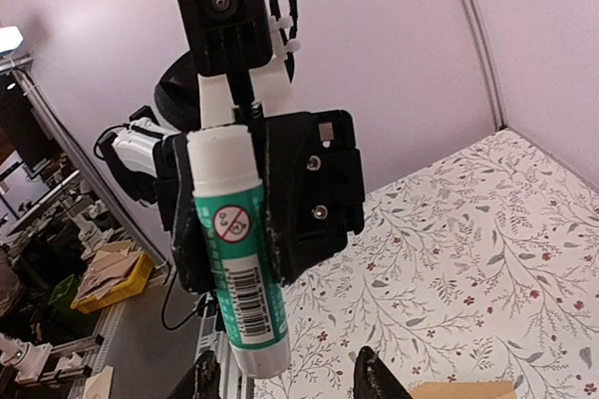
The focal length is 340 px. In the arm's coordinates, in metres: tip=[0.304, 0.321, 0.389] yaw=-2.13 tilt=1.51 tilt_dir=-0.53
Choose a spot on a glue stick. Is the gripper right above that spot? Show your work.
Glue stick: pixel (227, 184)
Going straight down, the gripper lands at: (285, 363)
Gap right in the picture ≈ 0.010 m (measured parallel to the ground, though from here the point appears left of the landing spot)
Gap up in the picture ≈ 0.018 m
Picture right, in the arm's axes = (cos(yaw), sin(yaw)) = (cos(-2.13), sin(-2.13)) = (-0.531, -0.848)
Picture up, in the arm's axes = (-sin(yaw), cos(yaw)) = (0.848, -0.531)
Move = gap right × picture right + gap up × picture up = 0.010 × (-0.531, -0.848) + 0.018 × (0.848, -0.531) = (0.010, -0.018) m
New position = tip + move = (0.304, 0.321) + (0.010, -0.018) = (0.314, 0.303) m
Length of the move = √(0.010² + (-0.018)²) = 0.021 m
Lined up (within 0.02 m)? 0.021 ≥ 0.02, so no
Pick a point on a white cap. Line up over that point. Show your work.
White cap: pixel (221, 151)
Going straight down, the gripper lands at: (285, 363)
Gap right in the picture ≈ 0.012 m (measured parallel to the ground, though from here the point appears left of the landing spot)
Gap up in the picture ≈ 0.022 m
Picture right, in the arm's axes = (cos(yaw), sin(yaw)) = (cos(-2.13), sin(-2.13)) = (-0.531, -0.848)
Picture up, in the arm's axes = (-sin(yaw), cos(yaw)) = (0.848, -0.531)
Move = gap right × picture right + gap up × picture up = 0.012 × (-0.531, -0.848) + 0.022 × (0.848, -0.531) = (0.012, -0.022) m
New position = tip + move = (0.304, 0.321) + (0.012, -0.022) = (0.316, 0.299) m
Length of the move = √(0.012² + (-0.022)²) = 0.025 m
Already lined up (within 0.02 m)? 0.025 ≥ 0.02, so no
